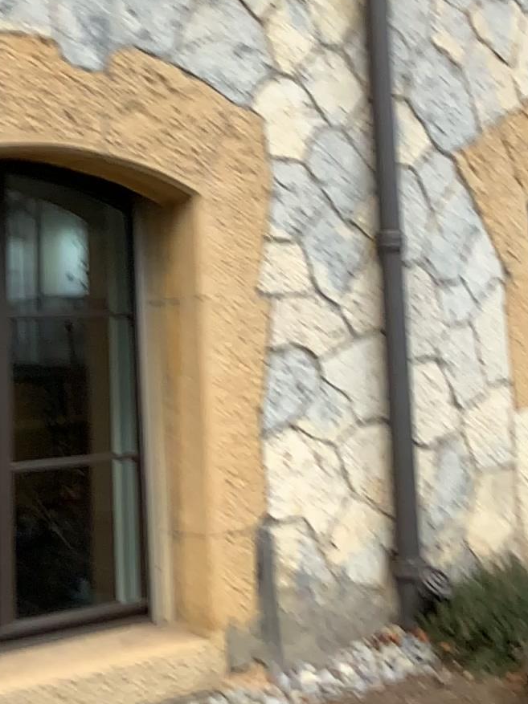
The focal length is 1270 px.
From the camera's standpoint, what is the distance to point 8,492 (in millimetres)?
4701

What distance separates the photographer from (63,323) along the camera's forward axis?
4920mm

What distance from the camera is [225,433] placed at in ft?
15.9

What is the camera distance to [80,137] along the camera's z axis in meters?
4.43

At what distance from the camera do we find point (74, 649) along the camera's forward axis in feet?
15.2

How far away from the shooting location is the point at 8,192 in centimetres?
475

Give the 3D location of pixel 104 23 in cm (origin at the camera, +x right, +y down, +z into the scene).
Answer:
(-58, -120, 455)

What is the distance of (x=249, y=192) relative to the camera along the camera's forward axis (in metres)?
4.91

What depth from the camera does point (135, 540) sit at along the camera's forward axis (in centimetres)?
509

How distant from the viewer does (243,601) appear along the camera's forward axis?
4.86 m
